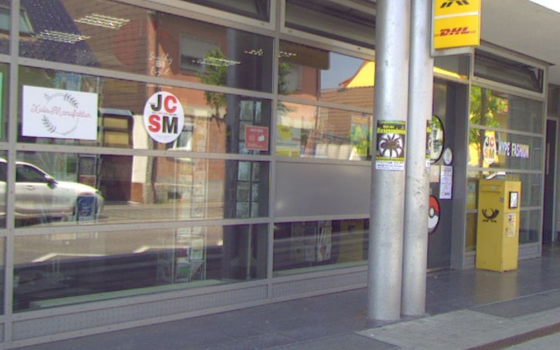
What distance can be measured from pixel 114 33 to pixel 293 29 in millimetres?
1913

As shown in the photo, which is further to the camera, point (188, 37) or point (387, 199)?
point (188, 37)

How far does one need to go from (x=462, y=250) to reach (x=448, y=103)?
6.20 ft

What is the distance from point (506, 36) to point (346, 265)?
158 inches

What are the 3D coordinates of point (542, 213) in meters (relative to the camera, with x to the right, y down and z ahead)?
(4.22, 0.60, 10.77)

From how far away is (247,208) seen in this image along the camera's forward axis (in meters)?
7.06

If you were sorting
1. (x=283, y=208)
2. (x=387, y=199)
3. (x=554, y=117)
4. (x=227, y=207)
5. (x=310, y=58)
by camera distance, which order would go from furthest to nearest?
(x=554, y=117) > (x=310, y=58) > (x=227, y=207) > (x=283, y=208) > (x=387, y=199)

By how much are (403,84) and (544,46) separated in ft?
15.6

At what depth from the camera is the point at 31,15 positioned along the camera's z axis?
744 cm

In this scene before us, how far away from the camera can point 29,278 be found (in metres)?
6.99

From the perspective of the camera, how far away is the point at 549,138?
524 inches

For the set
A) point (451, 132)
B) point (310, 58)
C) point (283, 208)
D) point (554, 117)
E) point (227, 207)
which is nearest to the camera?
point (283, 208)

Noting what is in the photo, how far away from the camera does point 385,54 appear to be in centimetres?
582

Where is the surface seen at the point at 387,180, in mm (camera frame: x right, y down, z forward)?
(930, 44, 5815)

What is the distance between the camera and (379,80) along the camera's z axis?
5.85 meters

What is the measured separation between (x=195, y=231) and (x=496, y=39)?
209 inches

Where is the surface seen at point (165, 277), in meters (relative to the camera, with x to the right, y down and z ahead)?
(-1.07, 0.92, 6.24)

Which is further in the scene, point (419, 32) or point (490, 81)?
point (490, 81)

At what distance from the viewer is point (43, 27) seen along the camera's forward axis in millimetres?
8040

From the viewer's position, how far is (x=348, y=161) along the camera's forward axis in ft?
23.2

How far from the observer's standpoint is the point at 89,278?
290 inches

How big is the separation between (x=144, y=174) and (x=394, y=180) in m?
19.0

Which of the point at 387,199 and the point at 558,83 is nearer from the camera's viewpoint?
the point at 387,199
